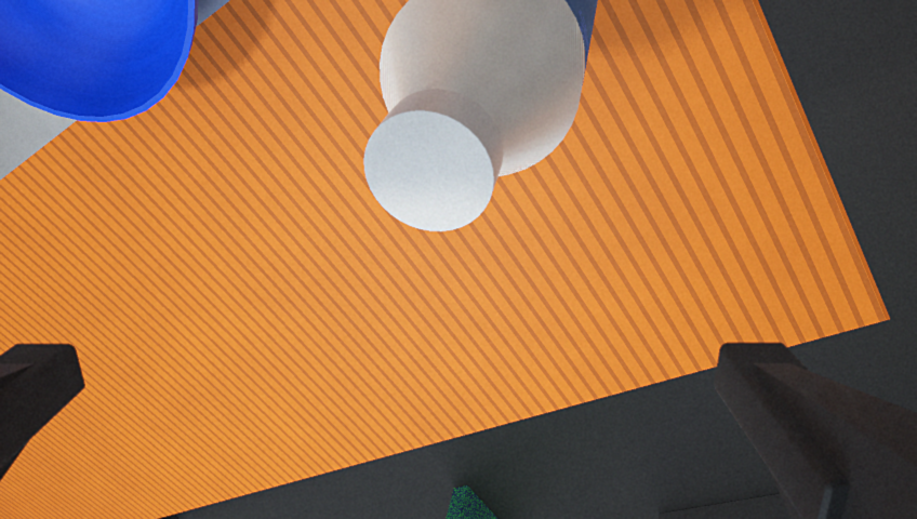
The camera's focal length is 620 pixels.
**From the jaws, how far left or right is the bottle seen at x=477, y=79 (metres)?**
0.013 m right.

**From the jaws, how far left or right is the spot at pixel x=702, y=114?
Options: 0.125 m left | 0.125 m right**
0.125 m right

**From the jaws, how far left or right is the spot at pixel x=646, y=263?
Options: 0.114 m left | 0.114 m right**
0.114 m right

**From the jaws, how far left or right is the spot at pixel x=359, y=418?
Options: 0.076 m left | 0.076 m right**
0.076 m left

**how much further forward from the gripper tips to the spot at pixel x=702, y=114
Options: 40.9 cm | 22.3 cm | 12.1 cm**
22.3 cm

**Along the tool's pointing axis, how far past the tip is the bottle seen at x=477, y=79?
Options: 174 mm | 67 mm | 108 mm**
67 mm

